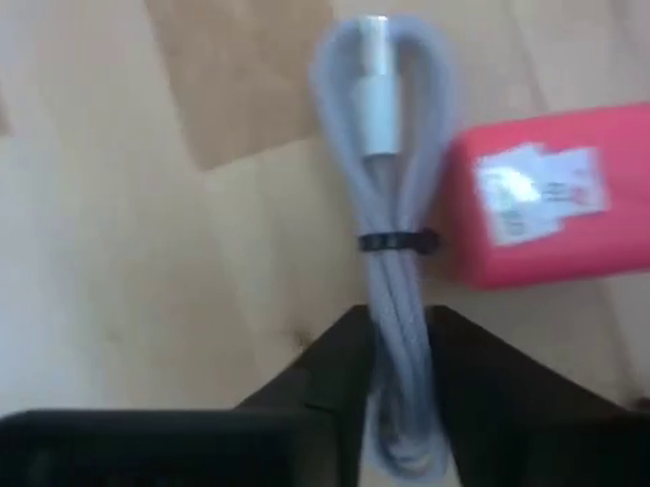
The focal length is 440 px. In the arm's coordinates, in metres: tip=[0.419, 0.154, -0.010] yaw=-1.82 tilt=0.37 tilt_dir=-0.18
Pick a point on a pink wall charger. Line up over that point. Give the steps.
Pink wall charger: at (566, 190)
Going straight down, the gripper lands at: (401, 321)
Error right in the image ≈ 0.027 m
Error up in the image ≈ 0.028 m
Image right, in the arm's axes = (cos(yaw), sin(yaw)) = (cos(-1.82), sin(-1.82)) = (-0.247, -0.969)
Image up, in the arm's axes = (-sin(yaw), cos(yaw)) = (0.969, -0.247)
Move = error right × image right + error up × image up = 0.027 × (-0.247, -0.969) + 0.028 × (0.969, -0.247) = (0.020, -0.033) m
Goal = tip + move = (0.419, 0.154) + (0.020, -0.033) = (0.439, 0.121) m
Distance to move = √(0.020² + (-0.033)²) = 0.039 m
Lined up to begin with (within 0.02 m)? 0.039 ≥ 0.02, so no
